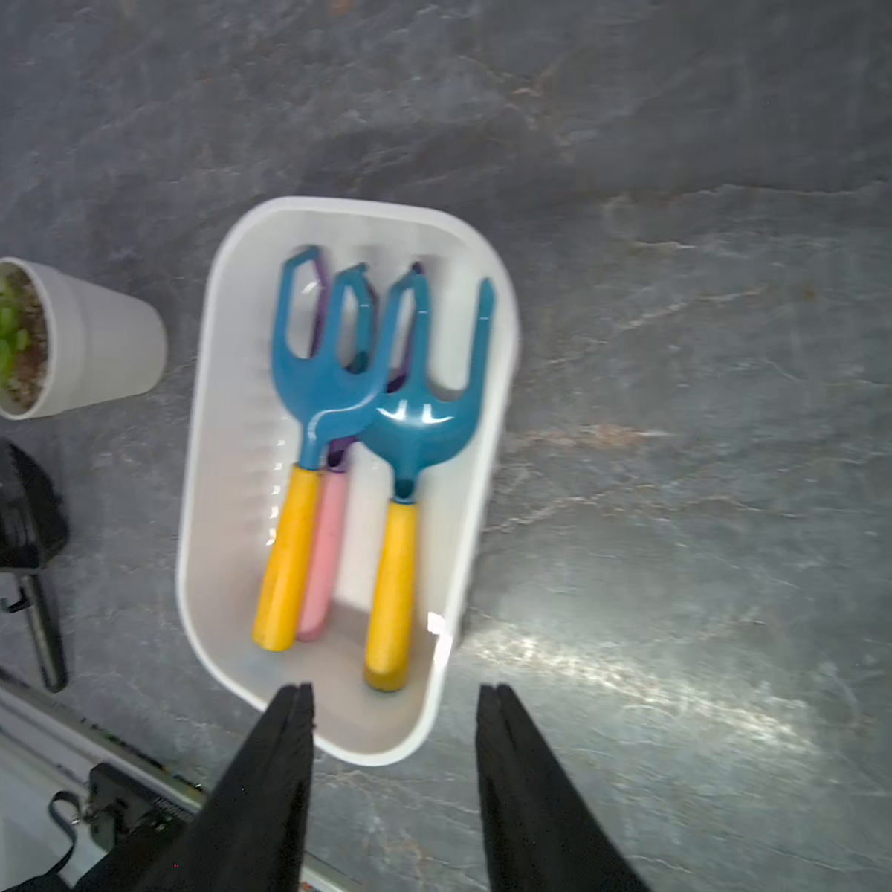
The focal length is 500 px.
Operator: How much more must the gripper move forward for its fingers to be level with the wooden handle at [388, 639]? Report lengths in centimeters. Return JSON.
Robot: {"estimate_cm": 13.4}
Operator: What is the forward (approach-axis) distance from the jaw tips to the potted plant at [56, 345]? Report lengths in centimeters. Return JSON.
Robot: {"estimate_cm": 20.6}
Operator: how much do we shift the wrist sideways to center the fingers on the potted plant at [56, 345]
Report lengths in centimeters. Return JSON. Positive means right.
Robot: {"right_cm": -18.8}
